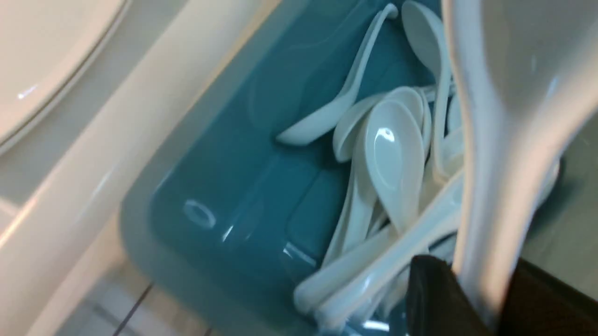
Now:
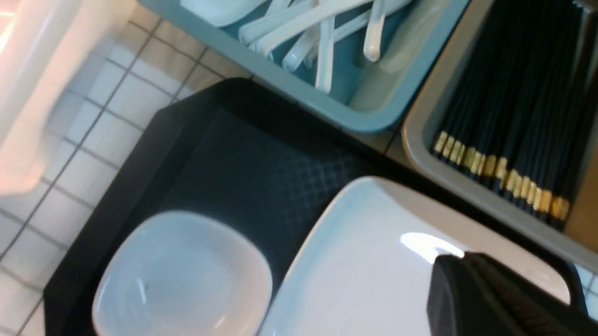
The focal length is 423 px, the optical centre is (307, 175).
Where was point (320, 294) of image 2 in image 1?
out of view
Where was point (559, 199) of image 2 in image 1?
out of view
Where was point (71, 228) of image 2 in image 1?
out of view
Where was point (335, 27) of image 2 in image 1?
hidden
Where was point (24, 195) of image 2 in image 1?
out of view
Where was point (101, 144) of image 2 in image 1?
out of view
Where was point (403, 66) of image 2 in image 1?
out of view
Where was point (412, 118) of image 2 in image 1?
out of view
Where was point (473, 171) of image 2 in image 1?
out of view
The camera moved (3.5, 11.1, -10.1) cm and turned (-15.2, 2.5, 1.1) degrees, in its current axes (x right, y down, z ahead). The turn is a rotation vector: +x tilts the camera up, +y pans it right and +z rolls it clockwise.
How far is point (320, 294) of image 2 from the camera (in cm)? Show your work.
Match in image 1: out of view, so can't triangulate
Depth by eye ≈ 37.1 cm
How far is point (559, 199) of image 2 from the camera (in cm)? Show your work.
Match in image 1: out of view, so can't triangulate
Depth by eye ≈ 39.9 cm
